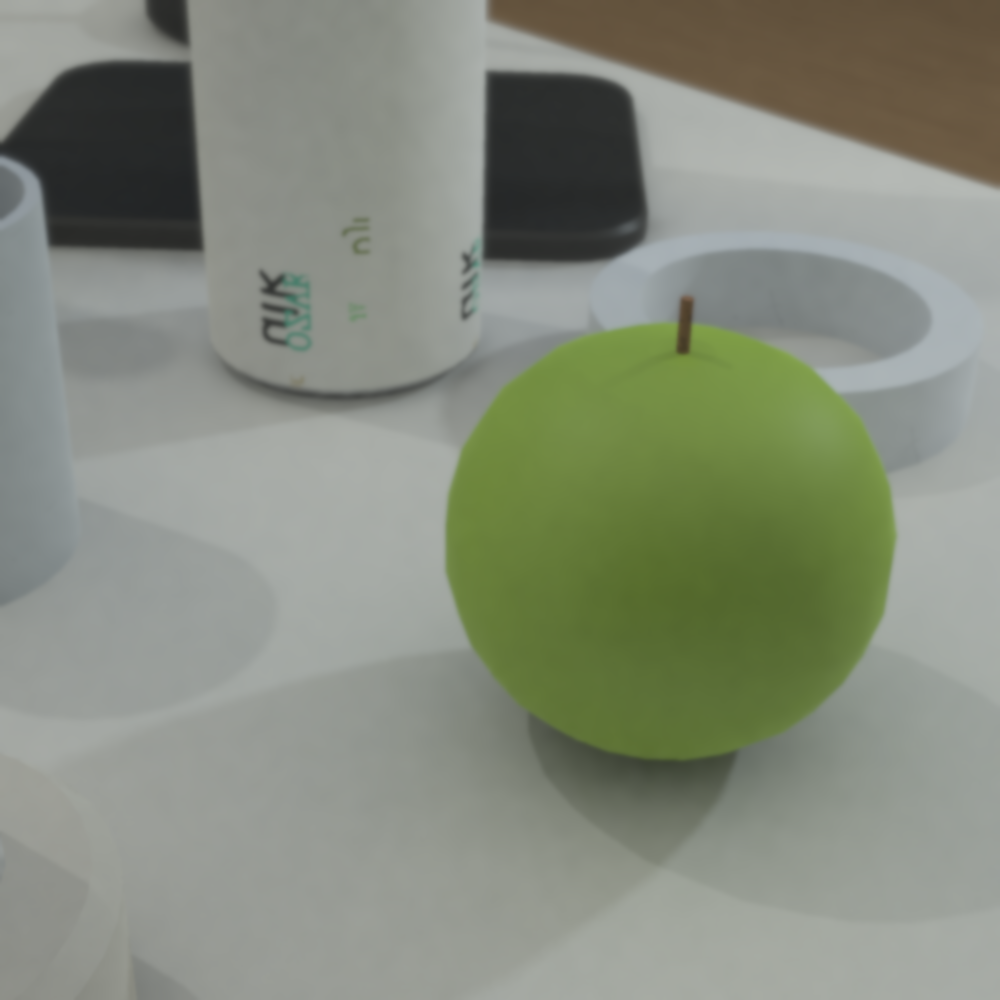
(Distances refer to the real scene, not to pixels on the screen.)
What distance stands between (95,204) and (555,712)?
0.301 m

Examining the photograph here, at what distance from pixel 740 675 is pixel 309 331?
0.614ft

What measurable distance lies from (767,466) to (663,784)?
2.73 inches

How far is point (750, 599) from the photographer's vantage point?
11.19 inches

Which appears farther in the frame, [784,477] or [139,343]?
[139,343]

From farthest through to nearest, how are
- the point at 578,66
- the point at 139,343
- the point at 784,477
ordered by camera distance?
the point at 578,66
the point at 139,343
the point at 784,477

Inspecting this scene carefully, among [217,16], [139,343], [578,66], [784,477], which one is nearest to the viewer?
[784,477]

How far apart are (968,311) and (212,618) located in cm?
21.5

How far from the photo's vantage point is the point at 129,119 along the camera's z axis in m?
0.612

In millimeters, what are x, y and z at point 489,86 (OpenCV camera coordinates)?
(-4, -156, 655)

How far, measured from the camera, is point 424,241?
433 mm

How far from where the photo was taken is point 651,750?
0.305 m

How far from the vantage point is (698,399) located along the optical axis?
29.2 centimetres

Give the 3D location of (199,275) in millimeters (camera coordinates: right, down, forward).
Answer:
(-90, -67, 520)

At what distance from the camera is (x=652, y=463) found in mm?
285

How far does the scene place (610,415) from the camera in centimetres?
29.2

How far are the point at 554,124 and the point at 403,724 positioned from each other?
0.336m

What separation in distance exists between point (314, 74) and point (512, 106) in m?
0.240

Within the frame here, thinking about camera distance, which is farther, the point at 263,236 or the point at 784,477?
the point at 263,236

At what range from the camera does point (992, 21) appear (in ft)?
10.778

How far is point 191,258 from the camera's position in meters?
0.531

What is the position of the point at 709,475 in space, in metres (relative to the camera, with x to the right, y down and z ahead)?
(0.034, -0.004, 0.284)

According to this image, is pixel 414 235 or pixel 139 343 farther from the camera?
pixel 139 343
